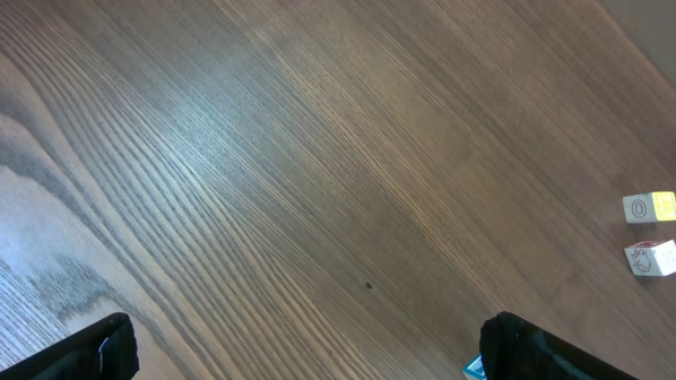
- The distance from the gripper fingertips to the white cube at (651,253) is what in centimetres? A rough figure will do.
- 44 cm
